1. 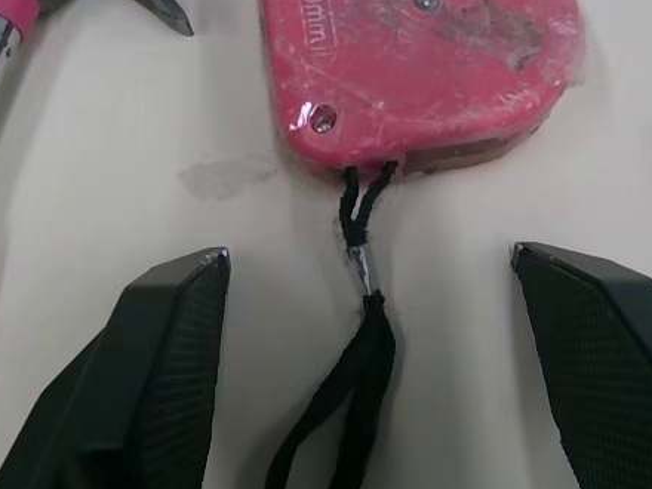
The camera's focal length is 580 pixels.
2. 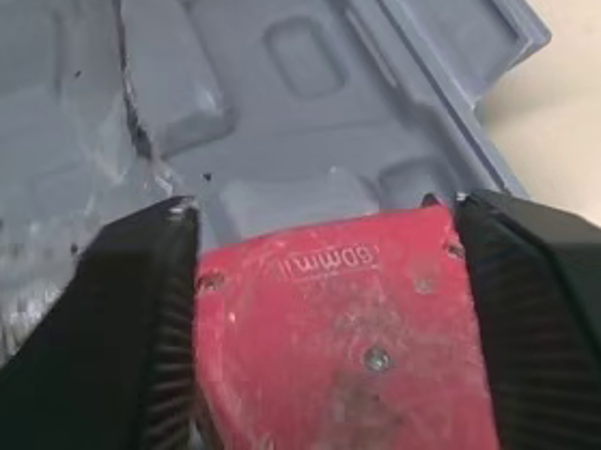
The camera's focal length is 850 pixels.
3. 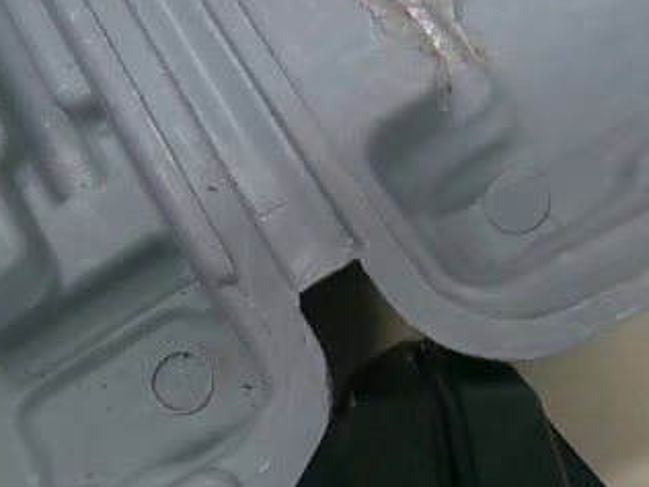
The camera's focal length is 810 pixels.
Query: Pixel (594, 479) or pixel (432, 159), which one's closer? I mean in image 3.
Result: Closer: pixel (594, 479)
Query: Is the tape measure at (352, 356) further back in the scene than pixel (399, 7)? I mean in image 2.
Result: no
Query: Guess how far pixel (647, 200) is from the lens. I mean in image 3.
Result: Its depth is about 87 millimeters.
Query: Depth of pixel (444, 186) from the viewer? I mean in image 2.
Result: It's roughly 181 millimeters from the lens.
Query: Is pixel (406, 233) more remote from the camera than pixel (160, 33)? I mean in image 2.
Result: no
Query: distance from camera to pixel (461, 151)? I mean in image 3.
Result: The depth is 95 millimeters.
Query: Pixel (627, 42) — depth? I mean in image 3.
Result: It's about 98 millimeters away.
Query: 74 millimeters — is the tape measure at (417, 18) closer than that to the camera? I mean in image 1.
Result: no
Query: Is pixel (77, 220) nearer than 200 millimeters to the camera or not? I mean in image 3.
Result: yes
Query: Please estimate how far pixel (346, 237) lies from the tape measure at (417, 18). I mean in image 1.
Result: It's about 43 millimeters.
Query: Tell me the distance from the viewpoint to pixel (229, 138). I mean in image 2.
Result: It's roughly 188 millimeters from the lens.
